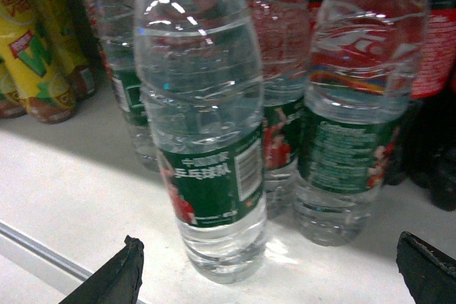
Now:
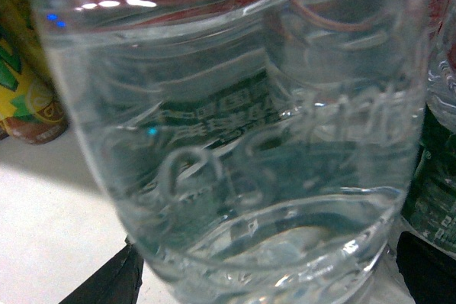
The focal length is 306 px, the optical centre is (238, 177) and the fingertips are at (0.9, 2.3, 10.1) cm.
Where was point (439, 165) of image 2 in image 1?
[311, 132]
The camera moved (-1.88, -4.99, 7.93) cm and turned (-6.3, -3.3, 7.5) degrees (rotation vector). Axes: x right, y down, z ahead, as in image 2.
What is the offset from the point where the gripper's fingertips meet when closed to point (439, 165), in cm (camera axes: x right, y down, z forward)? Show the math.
Match in image 1: (311, 132)
Lens distortion: small
Without the rotation = (311, 132) rotated by (6.3, 3.3, -7.5) degrees = (323, 85)
Disparity in x = 323 - 439 = -116 px
Pixels from centre = 323 - 238 = 85 px
Depth = (focal length × move right - pixels from centre × move ahead) / disparity = (306 × (-1.88) - 85 × 7.93) / (-116) = (-575.28 - 674.05) / (-116) = -1249.33 / (-116) = 10.8 cm
Right of the camera = (x - centre x) × depth / focal length = (439 - 238) × 10.8 / 306 = 7.1 cm
Down from the camera = (y - centre y) × depth / focal length = (165 - 177) × 10.8 / 306 = -0.4 cm
Offset = (right, down, depth) - fingertips = (7.1, -0.4, 10.8) - (0.9, 2.3, 10.1) = (6.2, -2.7, 0.7) cm
Is that point where the fingertips would close? no
